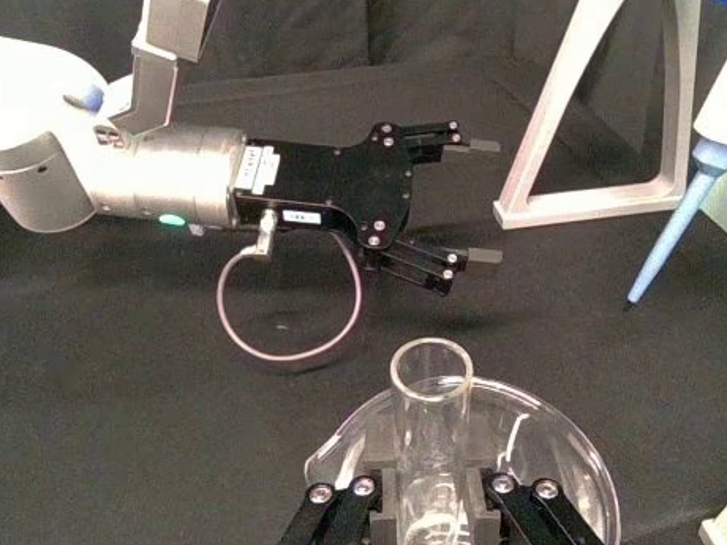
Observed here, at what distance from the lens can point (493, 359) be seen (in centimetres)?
39.5

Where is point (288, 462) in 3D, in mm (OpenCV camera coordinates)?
(-40, 102, 343)

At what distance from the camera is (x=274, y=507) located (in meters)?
0.324

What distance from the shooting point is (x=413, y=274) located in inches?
13.38

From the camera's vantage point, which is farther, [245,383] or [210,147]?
[245,383]

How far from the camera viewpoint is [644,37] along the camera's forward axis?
2.496 ft

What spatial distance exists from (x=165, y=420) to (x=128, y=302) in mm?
110

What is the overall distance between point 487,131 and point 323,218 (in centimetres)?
32.6

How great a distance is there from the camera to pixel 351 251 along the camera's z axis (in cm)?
37.8

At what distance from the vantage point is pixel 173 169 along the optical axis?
33.1cm

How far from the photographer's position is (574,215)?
0.498 meters

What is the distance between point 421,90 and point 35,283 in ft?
1.423

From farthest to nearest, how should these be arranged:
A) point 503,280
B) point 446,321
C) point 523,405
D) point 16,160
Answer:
1. point 503,280
2. point 446,321
3. point 16,160
4. point 523,405

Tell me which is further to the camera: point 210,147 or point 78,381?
point 78,381

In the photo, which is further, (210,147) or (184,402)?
(184,402)

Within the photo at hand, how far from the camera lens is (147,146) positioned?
32.8cm

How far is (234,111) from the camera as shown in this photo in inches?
26.17

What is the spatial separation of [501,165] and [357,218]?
0.273 m

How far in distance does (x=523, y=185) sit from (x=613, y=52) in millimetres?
416

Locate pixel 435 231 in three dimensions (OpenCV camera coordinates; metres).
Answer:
(0.057, -0.033, 0.495)

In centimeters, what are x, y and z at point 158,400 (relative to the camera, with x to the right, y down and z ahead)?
(-12.1, 7.6, 37.6)

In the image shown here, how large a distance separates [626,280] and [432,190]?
176mm

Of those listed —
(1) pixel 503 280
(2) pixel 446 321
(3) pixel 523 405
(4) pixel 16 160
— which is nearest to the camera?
(3) pixel 523 405
